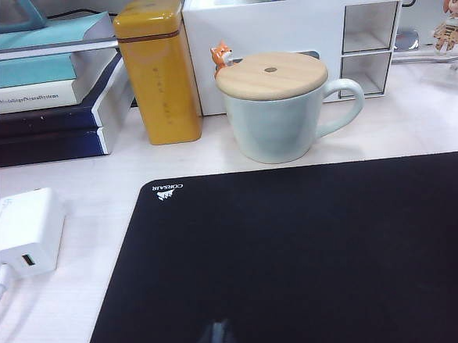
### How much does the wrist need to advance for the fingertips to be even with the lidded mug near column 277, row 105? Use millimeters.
242 millimeters.

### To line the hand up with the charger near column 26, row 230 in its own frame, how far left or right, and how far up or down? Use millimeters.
Left by 171 millimeters and down by 95 millimeters.

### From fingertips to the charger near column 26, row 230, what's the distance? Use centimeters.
25.0 centimeters.

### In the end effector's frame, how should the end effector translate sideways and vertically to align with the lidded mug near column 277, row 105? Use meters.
Right by 0.028 meters and down by 0.021 meters.

